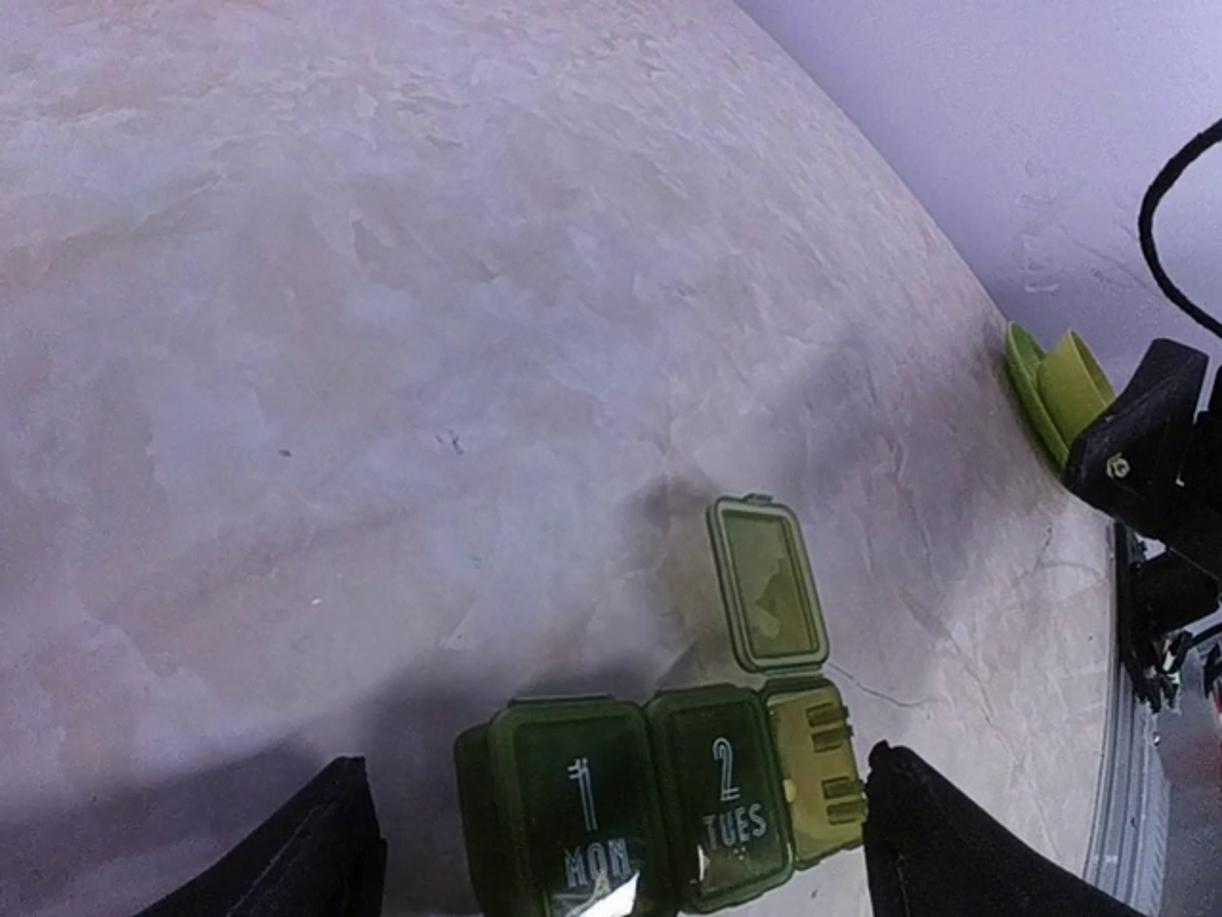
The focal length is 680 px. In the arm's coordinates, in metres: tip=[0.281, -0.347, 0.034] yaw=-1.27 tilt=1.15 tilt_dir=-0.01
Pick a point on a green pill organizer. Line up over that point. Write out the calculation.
Green pill organizer: at (608, 807)
Going straight down, the gripper lands at: (611, 794)
Error right in the picture ≈ 0.000 m
Error up in the picture ≈ -0.002 m
Picture right, in the arm's axes = (cos(yaw), sin(yaw)) = (cos(-1.27), sin(-1.27)) = (0.296, -0.955)
Picture up, in the arm's axes = (-sin(yaw), cos(yaw)) = (0.955, 0.296)
Move = error right * picture right + error up * picture up = 0.000 * (0.296, -0.955) + (-0.002) * (0.955, 0.296) = (-0.002, -0.001) m
Goal = tip + move = (0.281, -0.347) + (-0.002, -0.001) = (0.279, -0.348) m
Length of the move = sqrt((-0.002)^2 + (-0.001)^2) = 0.002 m
Already lined up (within 0.02 m)? 0.002 < 0.02, so yes
